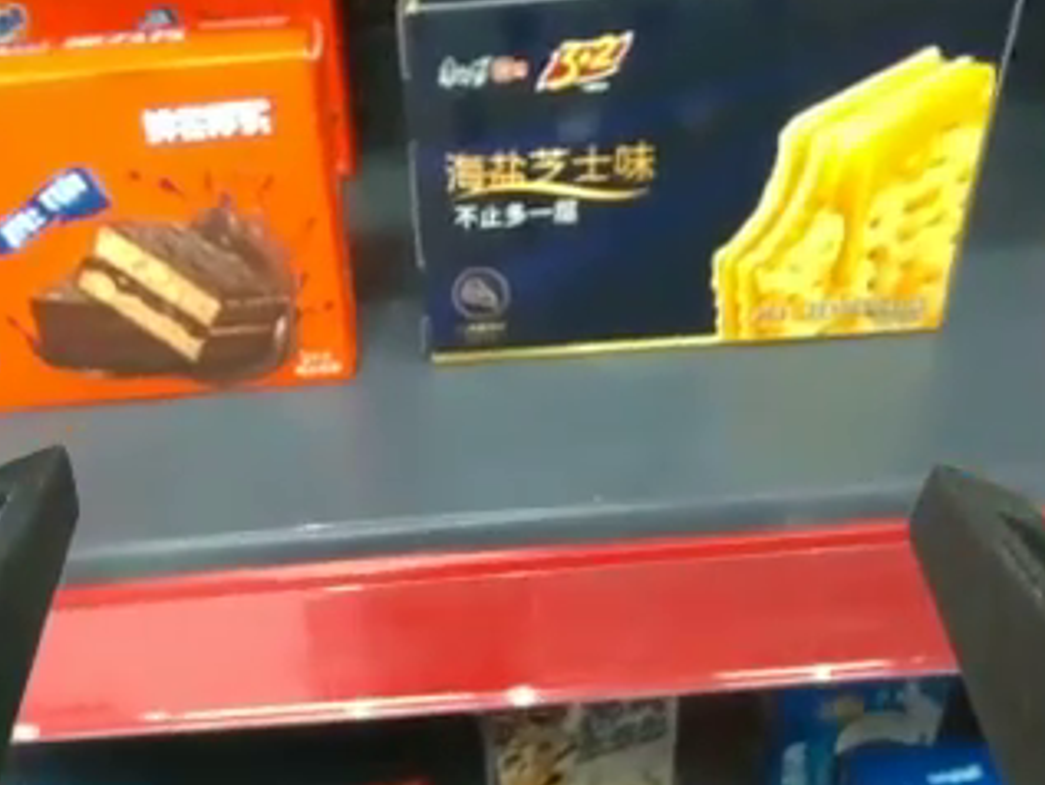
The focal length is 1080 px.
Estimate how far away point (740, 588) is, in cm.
27.4
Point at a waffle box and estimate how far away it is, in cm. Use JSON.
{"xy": [697, 126], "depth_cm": 29.6}
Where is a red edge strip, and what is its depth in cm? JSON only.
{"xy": [390, 638], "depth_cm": 27.8}
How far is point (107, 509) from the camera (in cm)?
29.6
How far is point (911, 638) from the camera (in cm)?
27.9
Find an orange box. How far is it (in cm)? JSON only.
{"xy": [31, 225], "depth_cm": 29.9}
